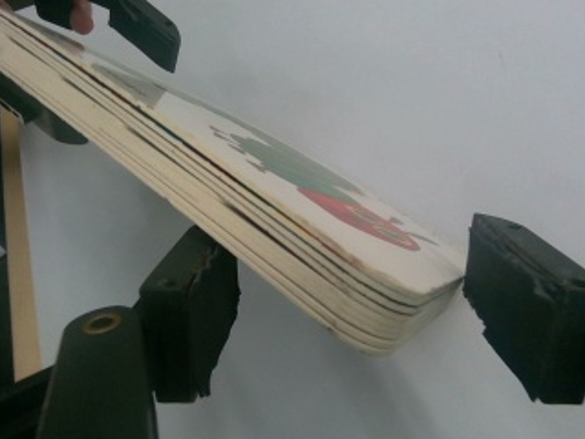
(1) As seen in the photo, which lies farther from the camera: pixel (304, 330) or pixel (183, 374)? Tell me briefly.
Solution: I think pixel (304, 330).
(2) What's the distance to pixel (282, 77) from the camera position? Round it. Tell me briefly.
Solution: The depth is 27 centimeters.
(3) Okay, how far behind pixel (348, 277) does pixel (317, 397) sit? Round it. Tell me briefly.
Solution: Around 9 centimeters, I think.
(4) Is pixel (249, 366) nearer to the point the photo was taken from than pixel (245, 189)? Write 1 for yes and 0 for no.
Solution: 0
